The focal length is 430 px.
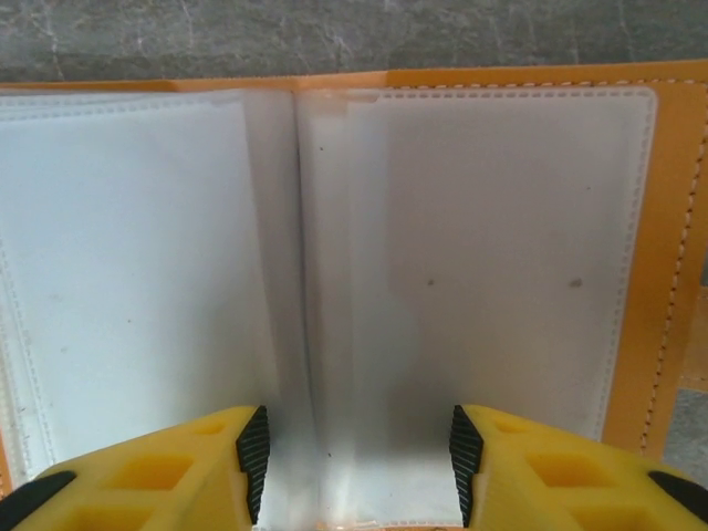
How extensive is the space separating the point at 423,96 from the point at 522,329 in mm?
48

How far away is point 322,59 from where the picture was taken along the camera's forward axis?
3.37 inches

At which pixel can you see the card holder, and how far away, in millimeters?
(664,221), 80 millimeters

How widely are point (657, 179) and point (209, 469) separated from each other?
0.091 m

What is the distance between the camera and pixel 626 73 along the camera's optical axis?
75 mm

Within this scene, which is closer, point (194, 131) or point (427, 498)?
point (194, 131)

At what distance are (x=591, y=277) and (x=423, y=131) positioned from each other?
4.3cm

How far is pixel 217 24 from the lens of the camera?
0.086 m

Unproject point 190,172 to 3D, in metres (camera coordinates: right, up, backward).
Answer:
(-0.030, 0.016, -0.078)

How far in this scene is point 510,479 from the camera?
0.061 m

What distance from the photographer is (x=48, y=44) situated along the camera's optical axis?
0.299ft

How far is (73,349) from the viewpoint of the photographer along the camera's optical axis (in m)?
0.090

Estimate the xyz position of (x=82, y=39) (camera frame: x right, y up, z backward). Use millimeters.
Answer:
(-58, 47, -90)

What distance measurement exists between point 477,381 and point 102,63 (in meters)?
0.103

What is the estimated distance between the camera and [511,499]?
60 millimetres

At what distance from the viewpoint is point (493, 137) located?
7.6 centimetres
